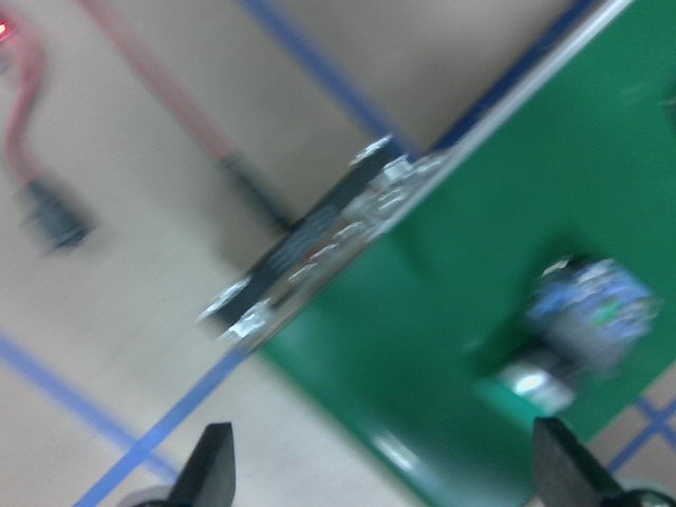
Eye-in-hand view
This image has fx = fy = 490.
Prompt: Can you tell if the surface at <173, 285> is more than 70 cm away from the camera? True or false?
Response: false

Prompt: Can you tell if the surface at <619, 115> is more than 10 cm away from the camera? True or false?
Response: true

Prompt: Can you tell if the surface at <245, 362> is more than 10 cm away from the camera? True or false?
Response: true

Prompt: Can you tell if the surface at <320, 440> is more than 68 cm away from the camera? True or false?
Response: false

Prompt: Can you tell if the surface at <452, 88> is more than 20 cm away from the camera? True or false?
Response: true

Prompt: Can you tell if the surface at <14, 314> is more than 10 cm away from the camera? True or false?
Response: true

